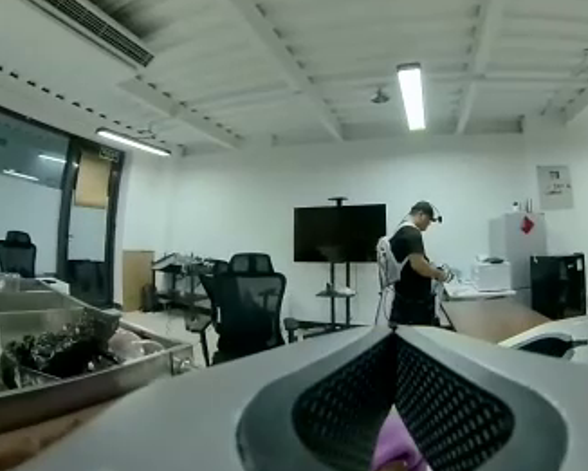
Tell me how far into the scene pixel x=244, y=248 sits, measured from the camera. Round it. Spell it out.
four hundred thirty-three centimetres
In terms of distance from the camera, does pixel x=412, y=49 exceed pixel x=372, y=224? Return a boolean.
false
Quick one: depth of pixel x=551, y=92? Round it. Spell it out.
two hundred six centimetres
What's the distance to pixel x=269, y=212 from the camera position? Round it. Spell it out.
four hundred twenty-one centimetres
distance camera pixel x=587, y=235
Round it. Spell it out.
two hundred twenty-two centimetres
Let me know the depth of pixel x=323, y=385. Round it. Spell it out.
seven centimetres
